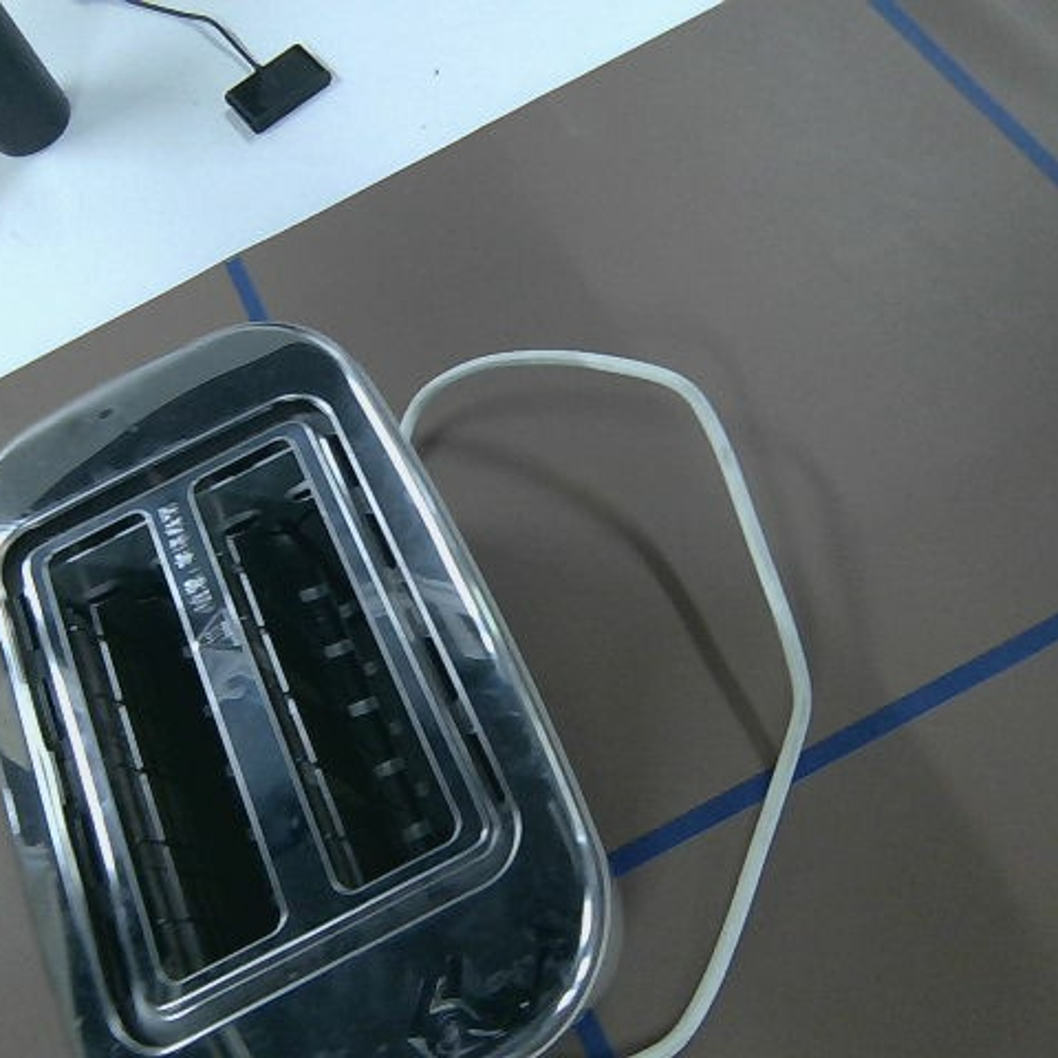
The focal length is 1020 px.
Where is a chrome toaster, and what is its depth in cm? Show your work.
Pixel: (300, 827)
Edges: (11, 828), (509, 644)
Size in pixels = √((509 − 11)² + (828 − 644)²) = 531 px
Physical size ≈ 15.6 cm
Depth = focal length × physical size / size in pixels = 1020 × 15.6 / 531 = 30.0 cm
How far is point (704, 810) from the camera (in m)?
0.433
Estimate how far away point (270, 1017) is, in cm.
26.2
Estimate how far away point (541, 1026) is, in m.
0.252
